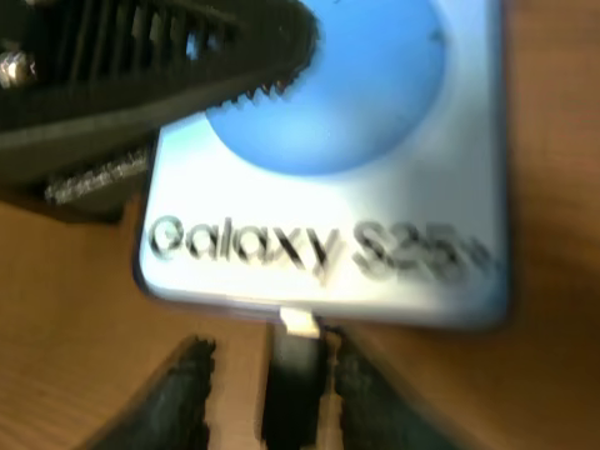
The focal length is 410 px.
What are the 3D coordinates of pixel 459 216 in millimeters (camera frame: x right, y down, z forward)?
(27, -1, 72)

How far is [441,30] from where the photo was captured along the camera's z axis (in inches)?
3.07

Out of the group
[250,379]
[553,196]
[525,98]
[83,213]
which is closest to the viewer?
[83,213]

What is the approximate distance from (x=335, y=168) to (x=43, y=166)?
0.064m

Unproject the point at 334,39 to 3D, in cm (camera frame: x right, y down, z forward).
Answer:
(0.7, -3.8, 8.5)

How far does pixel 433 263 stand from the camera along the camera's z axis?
7.2cm

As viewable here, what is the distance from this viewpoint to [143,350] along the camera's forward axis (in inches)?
10.75

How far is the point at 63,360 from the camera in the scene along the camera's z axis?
10.92 inches

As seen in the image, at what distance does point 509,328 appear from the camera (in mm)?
249

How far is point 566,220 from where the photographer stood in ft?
0.892

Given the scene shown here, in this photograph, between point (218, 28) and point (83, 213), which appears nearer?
point (218, 28)

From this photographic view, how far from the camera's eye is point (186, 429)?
0.203 ft

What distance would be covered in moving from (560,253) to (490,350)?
0.077 metres

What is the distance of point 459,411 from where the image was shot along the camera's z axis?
0.234 meters

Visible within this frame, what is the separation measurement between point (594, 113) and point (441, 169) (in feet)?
0.974

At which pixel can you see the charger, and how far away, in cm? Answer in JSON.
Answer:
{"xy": [290, 380], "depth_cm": 8.3}

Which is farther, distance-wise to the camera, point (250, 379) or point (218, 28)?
point (250, 379)

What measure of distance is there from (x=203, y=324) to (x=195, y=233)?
21.1 centimetres
